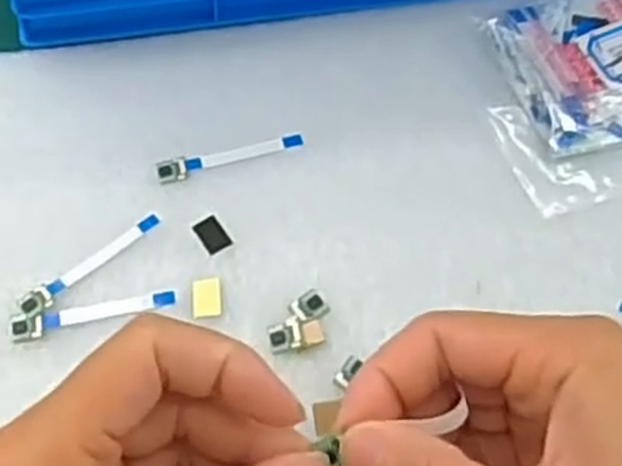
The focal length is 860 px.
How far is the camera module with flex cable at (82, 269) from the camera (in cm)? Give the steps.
Endpoints: (18, 313), (160, 220)
Real size ≈ 6.4 cm
Apparent size = sqrt((160 - 18)^2 + (313 - 220)^2) = 170 px
Distance from the camera = focal length * real size / apparent size = 860 * 6.4 / 170 = 32.4 cm
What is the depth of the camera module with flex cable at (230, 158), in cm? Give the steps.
Endpoints: (156, 174), (304, 143)
Real size ≈ 6.1 cm
Apparent size = sqrt((304 - 156)^2 + (174 - 143)^2) = 151 px
Distance from the camera = focal length * real size / apparent size = 860 * 6.1 / 151 = 34.7 cm
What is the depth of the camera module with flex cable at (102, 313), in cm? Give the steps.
Endpoints: (10, 332), (177, 298)
Real size ≈ 6.2 cm
Apparent size = sqrt((177 - 10)^2 + (332 - 298)^2) = 170 px
Distance from the camera = focal length * real size / apparent size = 860 * 6.2 / 170 = 31.4 cm
